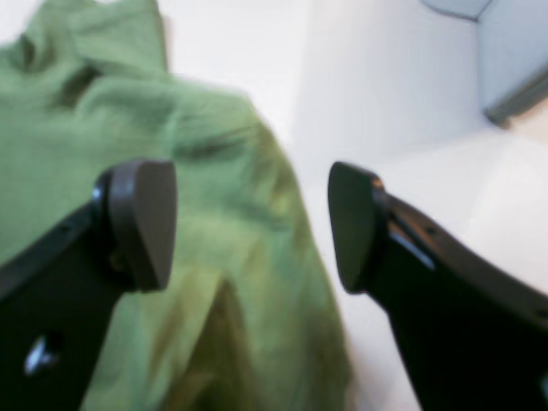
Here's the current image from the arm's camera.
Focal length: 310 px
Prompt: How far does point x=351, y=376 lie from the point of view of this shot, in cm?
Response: around 18.9 cm

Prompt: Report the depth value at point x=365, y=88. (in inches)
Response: around 10.1 in

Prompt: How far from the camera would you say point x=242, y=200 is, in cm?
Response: around 20.6 cm

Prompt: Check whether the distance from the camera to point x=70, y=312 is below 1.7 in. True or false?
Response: false

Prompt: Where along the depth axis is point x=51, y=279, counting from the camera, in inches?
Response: around 2.3 in

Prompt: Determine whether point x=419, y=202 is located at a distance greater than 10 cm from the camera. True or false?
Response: true

